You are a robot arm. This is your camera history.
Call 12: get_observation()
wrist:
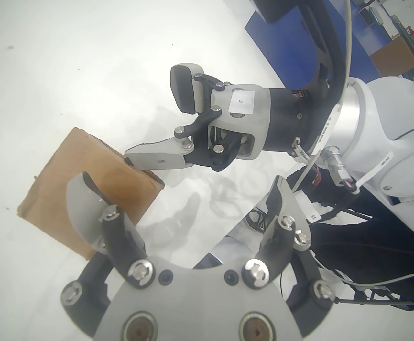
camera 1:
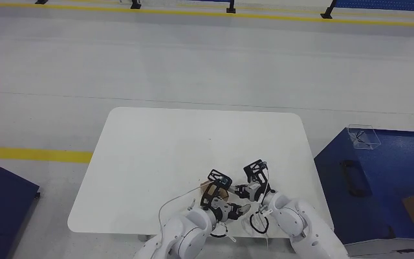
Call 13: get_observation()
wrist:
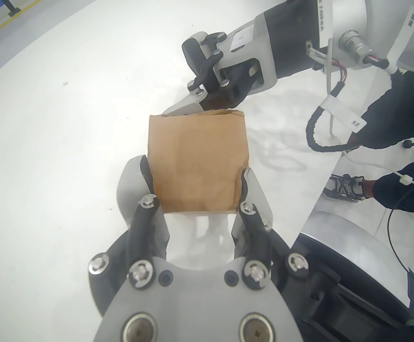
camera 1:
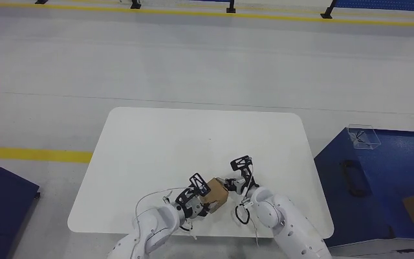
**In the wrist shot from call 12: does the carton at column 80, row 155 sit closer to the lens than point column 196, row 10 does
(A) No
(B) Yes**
(B)

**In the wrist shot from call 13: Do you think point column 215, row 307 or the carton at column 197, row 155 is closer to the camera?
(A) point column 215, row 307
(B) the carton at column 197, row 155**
(A)

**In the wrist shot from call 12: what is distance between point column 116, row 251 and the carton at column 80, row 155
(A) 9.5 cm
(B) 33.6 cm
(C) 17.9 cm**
(A)

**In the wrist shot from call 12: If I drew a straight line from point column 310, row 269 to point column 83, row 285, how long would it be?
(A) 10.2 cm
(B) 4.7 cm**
(A)

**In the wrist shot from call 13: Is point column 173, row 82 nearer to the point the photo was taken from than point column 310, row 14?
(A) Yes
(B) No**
(B)

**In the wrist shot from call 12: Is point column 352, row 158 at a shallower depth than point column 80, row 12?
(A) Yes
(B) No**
(A)

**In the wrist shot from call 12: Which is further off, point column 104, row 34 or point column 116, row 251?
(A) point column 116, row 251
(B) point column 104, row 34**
(B)

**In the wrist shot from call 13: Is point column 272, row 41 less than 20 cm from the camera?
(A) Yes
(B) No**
(A)

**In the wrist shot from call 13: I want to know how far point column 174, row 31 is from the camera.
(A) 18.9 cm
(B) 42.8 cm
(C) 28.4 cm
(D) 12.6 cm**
(C)

